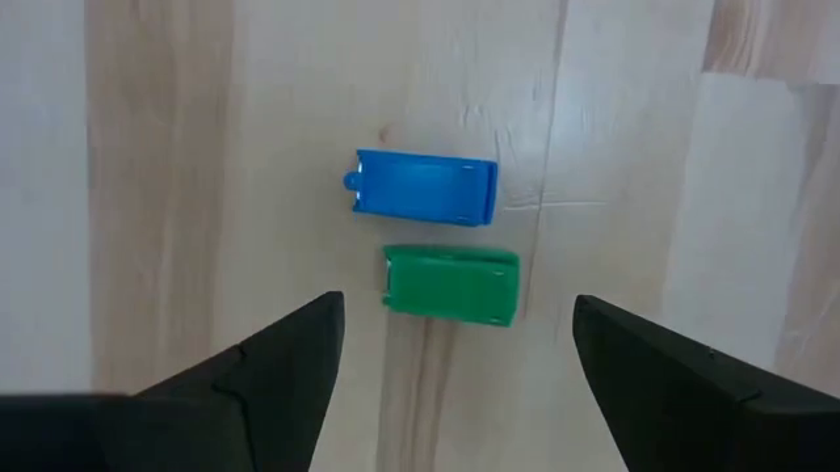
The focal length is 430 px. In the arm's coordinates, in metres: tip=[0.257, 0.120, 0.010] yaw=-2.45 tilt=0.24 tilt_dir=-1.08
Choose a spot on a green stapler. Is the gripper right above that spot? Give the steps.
Green stapler: at (449, 287)
Spot straight below the gripper: (460, 307)
Offset right in the picture ≈ -0.003 m
Offset up in the picture ≈ 0.005 m
Picture right, in the arm's axes = (cos(yaw), sin(yaw)) = (cos(-2.45), sin(-2.45)) = (-0.770, -0.638)
Picture up, in the arm's axes = (-sin(yaw), cos(yaw)) = (0.638, -0.770)
Move = offset right * picture right + offset up * picture up = -0.003 * (-0.770, -0.638) + 0.005 * (0.638, -0.770) = (0.005, -0.002) m
Goal = tip + move = (0.257, 0.120) + (0.005, -0.002) = (0.262, 0.118) m
Length of the move = sqrt(0.005^2 + (-0.002)^2) = 0.005 m
Lined up (within 0.02 m)? 0.005 < 0.02, so yes
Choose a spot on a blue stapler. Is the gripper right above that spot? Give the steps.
Blue stapler: at (427, 186)
Spot straight below the gripper: (460, 307)
Offset right in the picture ≈ -0.009 m
Offset up in the picture ≈ 0.032 m
Picture right, in the arm's axes = (cos(yaw), sin(yaw)) = (cos(-2.45), sin(-2.45)) = (-0.770, -0.638)
Picture up, in the arm's axes = (-sin(yaw), cos(yaw)) = (0.638, -0.770)
Move = offset right * picture right + offset up * picture up = -0.009 * (-0.770, -0.638) + 0.032 * (0.638, -0.770) = (0.027, -0.019) m
Goal = tip + move = (0.257, 0.120) + (0.027, -0.019) = (0.284, 0.101) m
Length of the move = sqrt(0.027^2 + (-0.019)^2) = 0.033 m
Lined up (within 0.02 m)? 0.033 >= 0.02, so no
